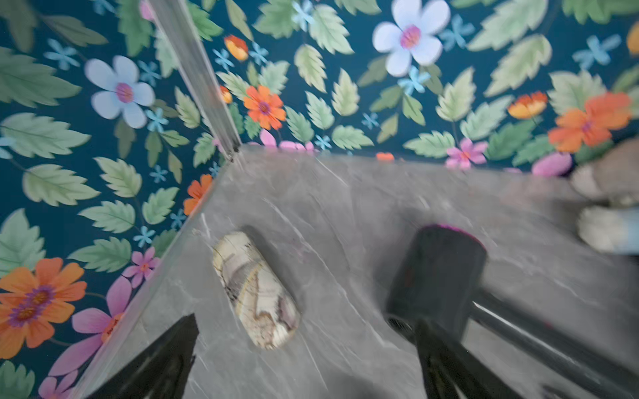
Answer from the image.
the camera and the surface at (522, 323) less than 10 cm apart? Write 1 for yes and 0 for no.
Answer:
0
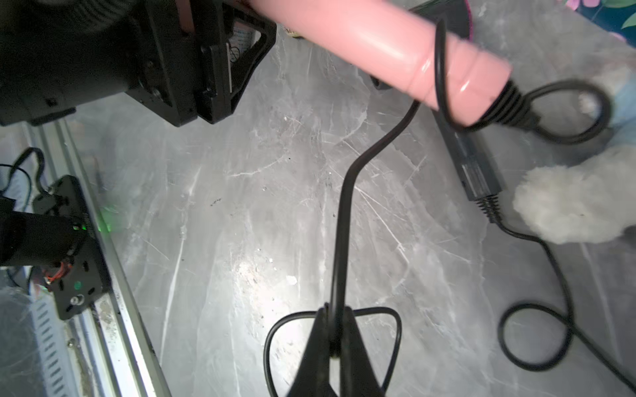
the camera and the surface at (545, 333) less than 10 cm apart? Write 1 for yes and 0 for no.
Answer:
0
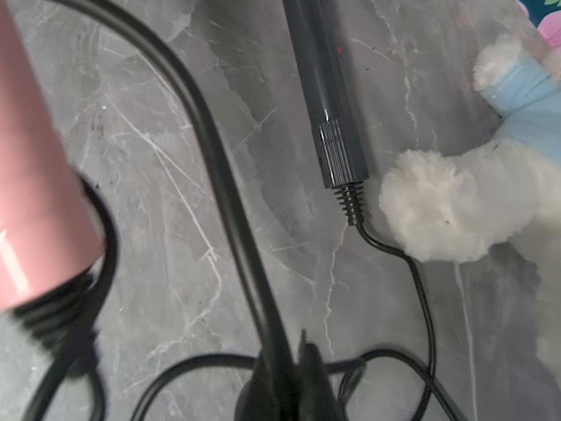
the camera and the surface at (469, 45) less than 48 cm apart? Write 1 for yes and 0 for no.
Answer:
1
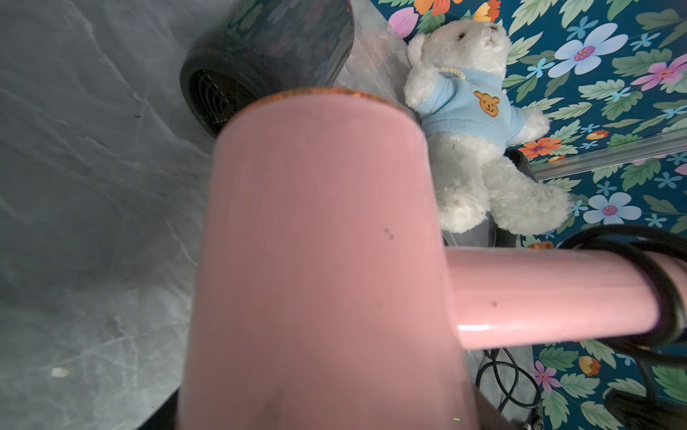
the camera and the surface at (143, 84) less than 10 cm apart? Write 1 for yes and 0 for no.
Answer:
0
